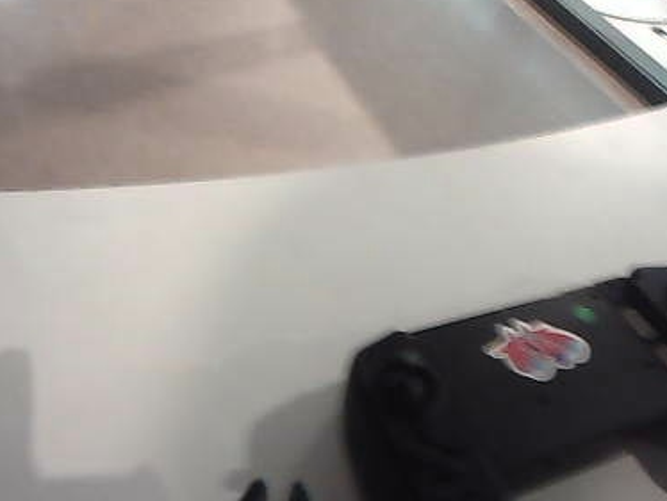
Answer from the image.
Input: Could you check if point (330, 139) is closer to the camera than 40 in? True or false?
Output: False.
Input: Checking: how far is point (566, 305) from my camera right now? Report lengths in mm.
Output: Point (566, 305) sits about 424 mm away.
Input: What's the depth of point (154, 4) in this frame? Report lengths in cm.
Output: I'd say 193.0 cm.
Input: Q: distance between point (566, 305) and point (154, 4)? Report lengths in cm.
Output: About 172.1 cm apart.
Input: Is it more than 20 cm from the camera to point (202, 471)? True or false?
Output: True.
